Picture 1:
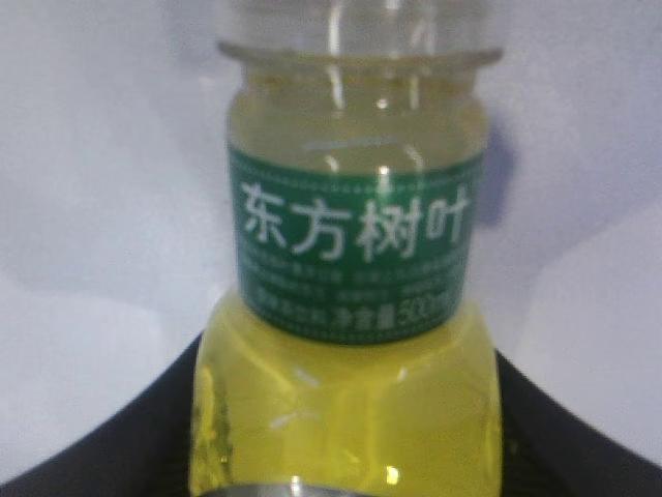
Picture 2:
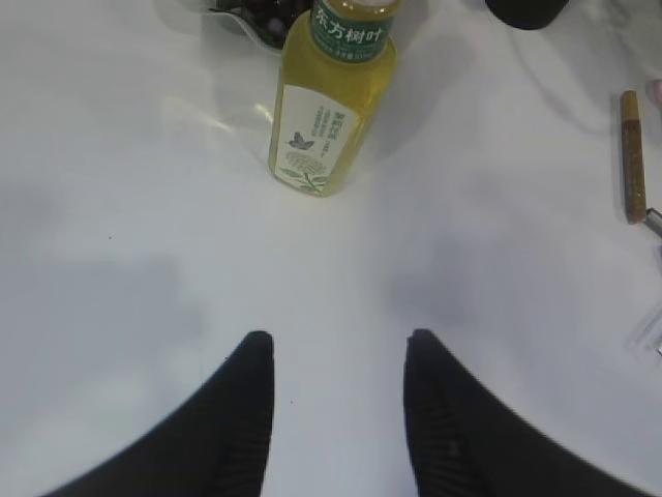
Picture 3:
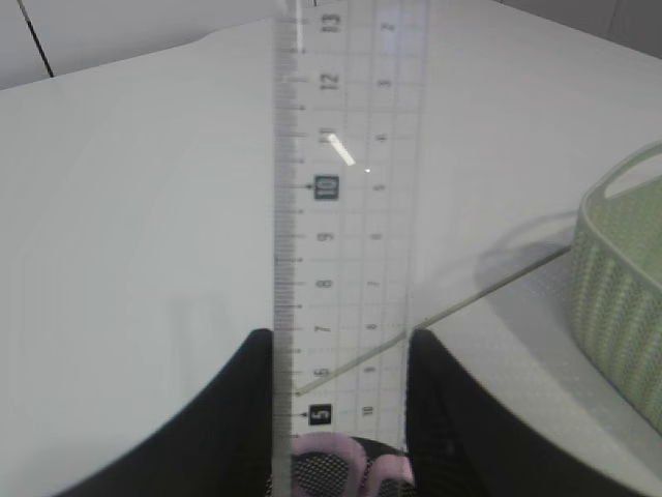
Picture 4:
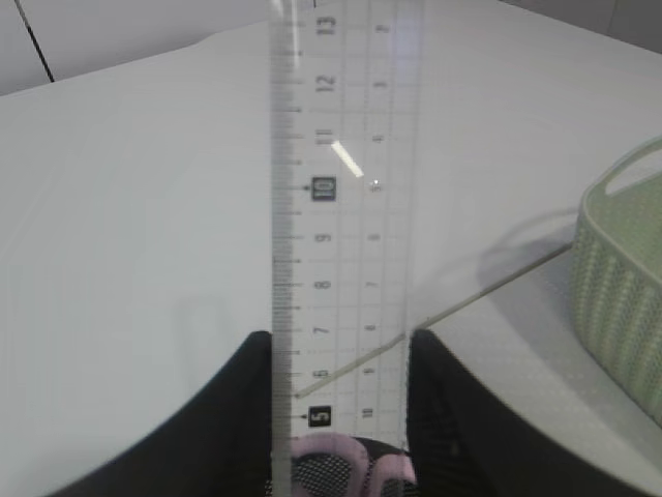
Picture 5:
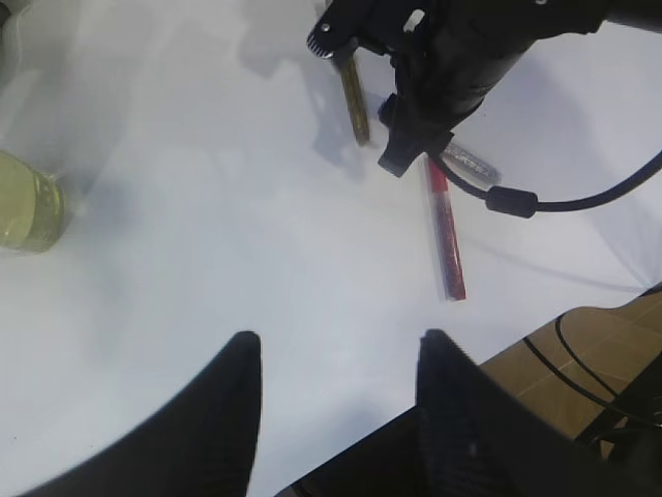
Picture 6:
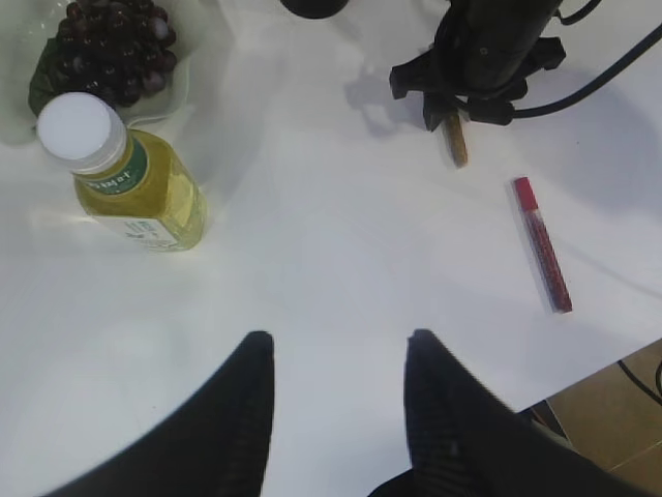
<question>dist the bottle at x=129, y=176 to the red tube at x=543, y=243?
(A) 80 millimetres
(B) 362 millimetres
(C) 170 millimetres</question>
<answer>B</answer>
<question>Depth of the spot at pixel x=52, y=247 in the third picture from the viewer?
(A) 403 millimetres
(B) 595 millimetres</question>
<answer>A</answer>
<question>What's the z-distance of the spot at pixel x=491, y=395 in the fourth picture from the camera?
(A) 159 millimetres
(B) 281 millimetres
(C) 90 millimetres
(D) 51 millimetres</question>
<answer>C</answer>
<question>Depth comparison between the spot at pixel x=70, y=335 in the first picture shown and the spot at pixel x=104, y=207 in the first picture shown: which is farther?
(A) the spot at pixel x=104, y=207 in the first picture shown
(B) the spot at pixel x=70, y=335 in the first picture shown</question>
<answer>B</answer>
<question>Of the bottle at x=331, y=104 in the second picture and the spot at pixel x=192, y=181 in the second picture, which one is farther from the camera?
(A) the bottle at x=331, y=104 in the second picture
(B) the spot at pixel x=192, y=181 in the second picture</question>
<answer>B</answer>
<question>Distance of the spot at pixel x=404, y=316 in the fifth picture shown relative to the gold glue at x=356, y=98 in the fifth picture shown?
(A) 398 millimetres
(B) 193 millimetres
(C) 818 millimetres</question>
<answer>B</answer>
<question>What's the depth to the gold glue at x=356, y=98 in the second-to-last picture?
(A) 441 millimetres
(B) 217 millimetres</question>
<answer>A</answer>
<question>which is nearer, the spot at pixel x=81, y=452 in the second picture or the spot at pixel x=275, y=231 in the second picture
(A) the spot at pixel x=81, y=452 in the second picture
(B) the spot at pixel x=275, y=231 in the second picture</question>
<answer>A</answer>
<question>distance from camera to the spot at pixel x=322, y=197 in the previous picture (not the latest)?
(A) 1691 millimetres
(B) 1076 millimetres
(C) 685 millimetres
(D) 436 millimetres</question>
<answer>D</answer>
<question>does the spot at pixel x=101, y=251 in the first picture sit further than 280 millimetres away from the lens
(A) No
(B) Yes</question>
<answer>A</answer>
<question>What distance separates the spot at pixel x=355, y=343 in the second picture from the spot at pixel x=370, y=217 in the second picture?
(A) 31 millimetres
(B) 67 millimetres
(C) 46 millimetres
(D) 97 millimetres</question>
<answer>D</answer>
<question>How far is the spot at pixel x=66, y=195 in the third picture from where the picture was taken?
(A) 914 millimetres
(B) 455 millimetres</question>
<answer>B</answer>
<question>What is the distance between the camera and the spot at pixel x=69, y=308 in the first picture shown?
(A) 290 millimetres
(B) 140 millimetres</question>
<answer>B</answer>
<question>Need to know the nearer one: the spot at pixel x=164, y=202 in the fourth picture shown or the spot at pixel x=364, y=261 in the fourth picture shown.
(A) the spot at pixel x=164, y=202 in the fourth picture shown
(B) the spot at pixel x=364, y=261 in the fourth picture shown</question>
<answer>B</answer>
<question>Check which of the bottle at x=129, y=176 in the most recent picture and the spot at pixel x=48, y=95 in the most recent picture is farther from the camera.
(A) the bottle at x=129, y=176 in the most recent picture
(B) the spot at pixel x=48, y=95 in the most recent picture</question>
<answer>B</answer>
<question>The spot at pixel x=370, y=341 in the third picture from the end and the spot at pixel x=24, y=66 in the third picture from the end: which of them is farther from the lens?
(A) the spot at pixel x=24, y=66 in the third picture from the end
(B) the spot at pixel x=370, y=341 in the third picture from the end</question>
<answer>A</answer>
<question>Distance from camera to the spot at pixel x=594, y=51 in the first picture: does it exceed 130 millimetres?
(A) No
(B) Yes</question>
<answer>A</answer>
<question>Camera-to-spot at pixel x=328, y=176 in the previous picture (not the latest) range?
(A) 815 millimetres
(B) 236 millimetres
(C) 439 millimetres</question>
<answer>C</answer>
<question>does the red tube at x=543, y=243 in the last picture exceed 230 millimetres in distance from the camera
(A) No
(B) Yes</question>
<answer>B</answer>
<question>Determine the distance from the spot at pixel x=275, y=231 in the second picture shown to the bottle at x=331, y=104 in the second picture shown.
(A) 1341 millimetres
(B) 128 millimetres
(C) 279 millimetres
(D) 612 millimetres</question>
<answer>B</answer>
